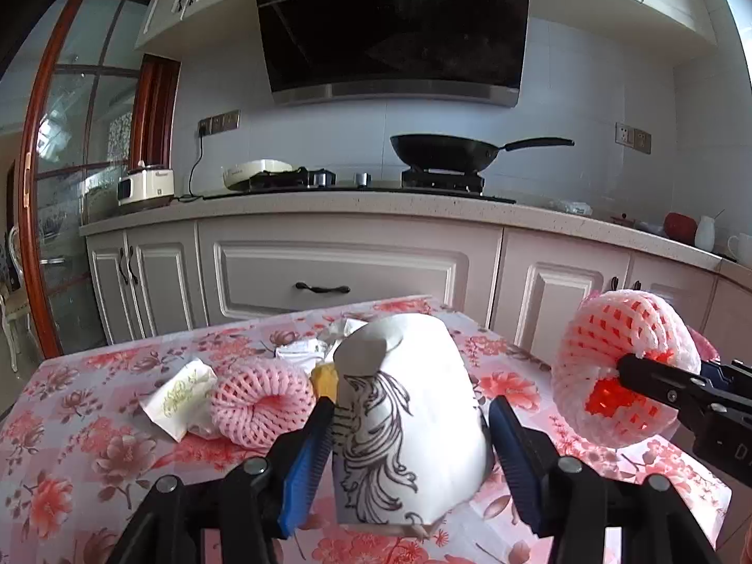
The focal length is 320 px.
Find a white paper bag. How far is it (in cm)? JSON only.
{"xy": [414, 414], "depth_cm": 8.7}
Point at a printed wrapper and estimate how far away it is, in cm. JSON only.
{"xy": [177, 398], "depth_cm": 24.9}
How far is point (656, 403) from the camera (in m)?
0.12
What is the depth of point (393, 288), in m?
0.68
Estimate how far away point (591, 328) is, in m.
0.16
